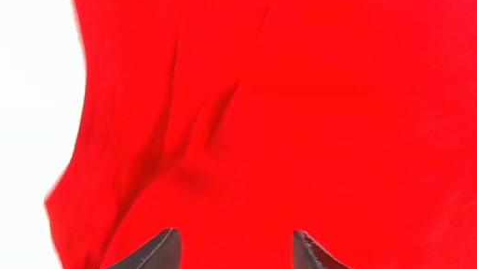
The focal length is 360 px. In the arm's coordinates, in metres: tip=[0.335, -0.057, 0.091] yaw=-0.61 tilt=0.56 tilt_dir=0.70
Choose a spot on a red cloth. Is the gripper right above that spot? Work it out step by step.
Red cloth: at (348, 97)
Where the gripper would land: (219, 180)
Error right in the picture ≈ 0.080 m
Error up in the picture ≈ 0.049 m
Picture right, in the arm's axes = (cos(yaw), sin(yaw)) = (cos(-0.61), sin(-0.61)) = (0.820, -0.573)
Picture up, in the arm's axes = (-sin(yaw), cos(yaw)) = (0.573, 0.820)
Move = error right · picture right + error up · picture up = 0.080 · (0.820, -0.573) + 0.049 · (0.573, 0.820) = (0.094, -0.006) m
Target = tip + move = (0.335, -0.057) + (0.094, -0.006) = (0.429, -0.063) m
Distance to move = √(0.094² + (-0.006)²) = 0.094 m
Lined up (within 0.02 m)? 0.094 ≥ 0.02, so no
